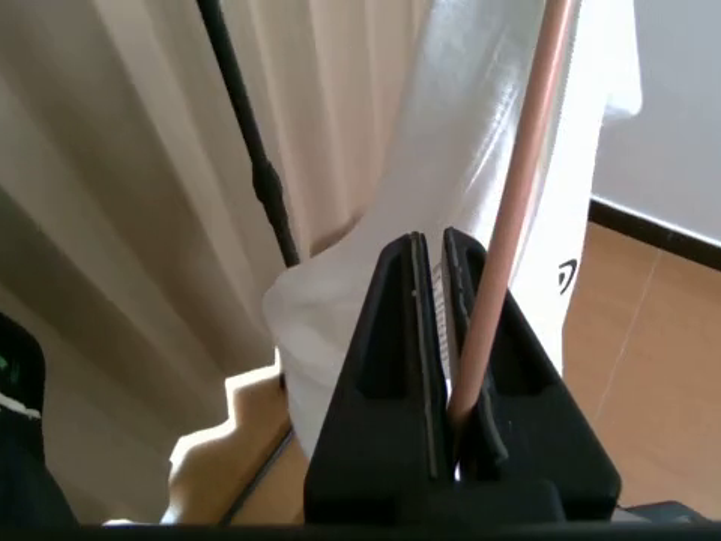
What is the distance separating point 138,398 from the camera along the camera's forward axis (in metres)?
1.04

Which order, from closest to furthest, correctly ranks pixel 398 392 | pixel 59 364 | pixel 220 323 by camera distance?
1. pixel 398 392
2. pixel 59 364
3. pixel 220 323

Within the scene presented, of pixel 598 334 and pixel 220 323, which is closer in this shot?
pixel 220 323

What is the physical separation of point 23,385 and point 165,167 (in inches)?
13.98

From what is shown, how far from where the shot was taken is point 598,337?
1343mm

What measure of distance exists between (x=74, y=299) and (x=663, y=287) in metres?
1.49

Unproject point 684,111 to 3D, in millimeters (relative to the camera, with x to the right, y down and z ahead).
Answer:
(834, -410, 1210)

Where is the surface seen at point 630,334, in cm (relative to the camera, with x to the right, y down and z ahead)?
(75.8, 17.9, 133.7)

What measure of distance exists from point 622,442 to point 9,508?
1.20 m

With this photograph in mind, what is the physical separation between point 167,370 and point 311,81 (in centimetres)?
64.2

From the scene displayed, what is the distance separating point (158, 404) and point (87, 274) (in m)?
0.45

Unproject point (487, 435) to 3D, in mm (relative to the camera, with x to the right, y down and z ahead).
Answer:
(20, 26, 78)

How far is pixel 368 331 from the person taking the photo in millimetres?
103

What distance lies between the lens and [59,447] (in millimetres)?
790

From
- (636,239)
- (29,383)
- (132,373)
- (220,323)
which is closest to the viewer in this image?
(29,383)

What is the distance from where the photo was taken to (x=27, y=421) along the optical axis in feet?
1.59

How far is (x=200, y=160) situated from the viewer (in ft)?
3.04

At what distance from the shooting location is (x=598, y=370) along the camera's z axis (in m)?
1.28

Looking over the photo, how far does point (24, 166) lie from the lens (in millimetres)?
628

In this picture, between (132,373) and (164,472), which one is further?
(164,472)

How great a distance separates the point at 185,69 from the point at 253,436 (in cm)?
86.7

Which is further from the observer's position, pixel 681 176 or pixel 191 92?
pixel 681 176

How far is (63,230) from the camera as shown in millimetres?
692
